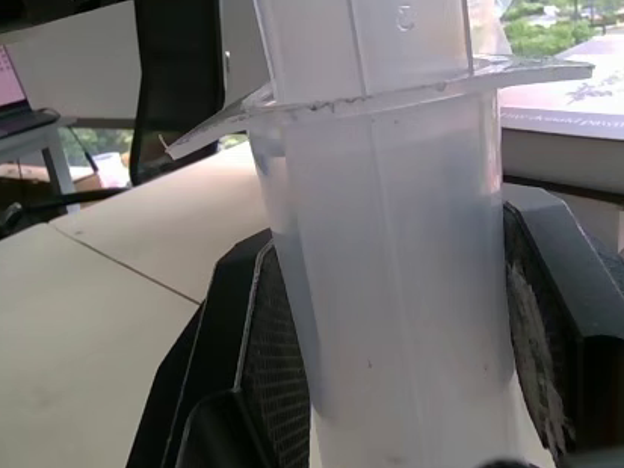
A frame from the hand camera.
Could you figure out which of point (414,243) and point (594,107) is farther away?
Point (594,107)

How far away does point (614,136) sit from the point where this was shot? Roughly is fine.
Approximately 0.30 m

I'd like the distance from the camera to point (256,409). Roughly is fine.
Approximately 0.07 m

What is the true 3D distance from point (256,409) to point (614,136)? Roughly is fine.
Approximately 0.29 m

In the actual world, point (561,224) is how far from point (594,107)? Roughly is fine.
Approximately 0.31 m

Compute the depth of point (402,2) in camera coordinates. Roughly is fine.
Approximately 0.07 m

